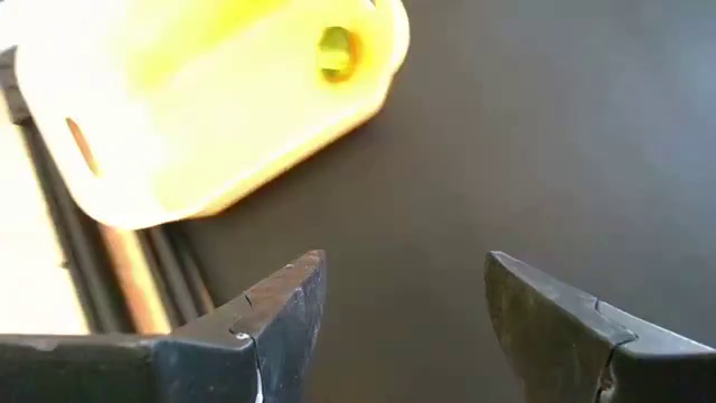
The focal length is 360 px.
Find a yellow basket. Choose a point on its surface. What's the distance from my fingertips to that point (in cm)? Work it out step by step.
Where the fingertips would meet: pixel (394, 268), depth ≈ 11.0 cm
Yellow basket: pixel (190, 93), depth ≈ 28.2 cm
Forward = object depth − fingertip depth = 28.2 − 11.0 = 17.2 cm
Right of the fingertips ≈ -14.4 cm
Down from the fingertips ≈ -10.7 cm
Straight-line distance = √(forward² + right² + down²) = √(17.2² + (-14.4)² + (-10.7)²) = 24.9 cm
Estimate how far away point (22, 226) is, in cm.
28.3
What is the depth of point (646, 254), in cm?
24.9
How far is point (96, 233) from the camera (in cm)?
26.9
